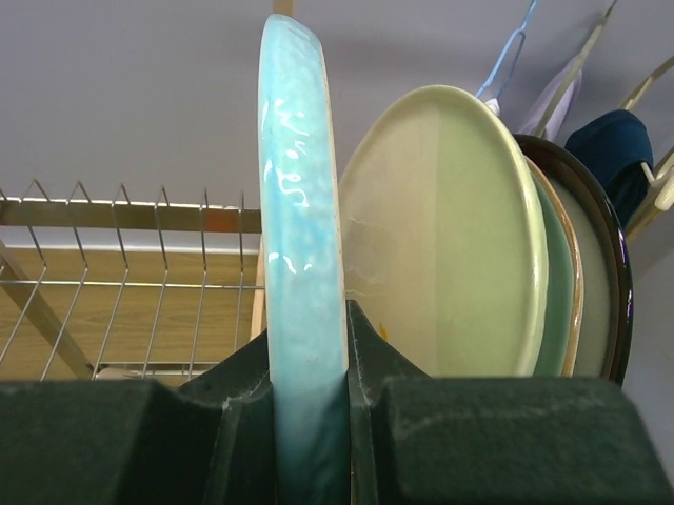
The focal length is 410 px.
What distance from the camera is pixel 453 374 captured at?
180 millimetres

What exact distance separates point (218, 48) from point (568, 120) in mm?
507

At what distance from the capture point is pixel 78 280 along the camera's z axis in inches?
27.07

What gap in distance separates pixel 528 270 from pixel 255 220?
0.234 meters

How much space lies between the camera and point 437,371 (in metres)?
0.191

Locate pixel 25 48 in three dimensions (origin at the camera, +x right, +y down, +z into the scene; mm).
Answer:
(-382, -251, 498)

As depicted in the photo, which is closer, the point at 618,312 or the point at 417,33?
the point at 618,312

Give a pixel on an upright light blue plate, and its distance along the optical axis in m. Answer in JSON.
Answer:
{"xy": [303, 231], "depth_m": 0.082}

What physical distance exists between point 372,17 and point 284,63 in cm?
48.2

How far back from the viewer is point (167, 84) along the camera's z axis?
54.6 cm

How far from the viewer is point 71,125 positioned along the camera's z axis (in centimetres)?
57.6

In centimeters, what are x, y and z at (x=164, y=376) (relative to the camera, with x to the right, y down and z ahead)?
(-25.5, 17.7, 59.8)

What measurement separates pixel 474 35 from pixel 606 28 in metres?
0.162

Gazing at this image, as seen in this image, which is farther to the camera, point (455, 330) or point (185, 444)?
point (455, 330)

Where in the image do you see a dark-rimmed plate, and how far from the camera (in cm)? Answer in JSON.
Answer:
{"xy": [616, 284], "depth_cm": 16.4}

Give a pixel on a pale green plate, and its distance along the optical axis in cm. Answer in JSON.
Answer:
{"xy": [453, 242], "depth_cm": 19.5}

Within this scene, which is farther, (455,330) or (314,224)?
(455,330)

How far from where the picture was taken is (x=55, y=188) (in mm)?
651

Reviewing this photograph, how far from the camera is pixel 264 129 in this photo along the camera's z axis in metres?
0.087

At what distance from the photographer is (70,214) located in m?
0.316
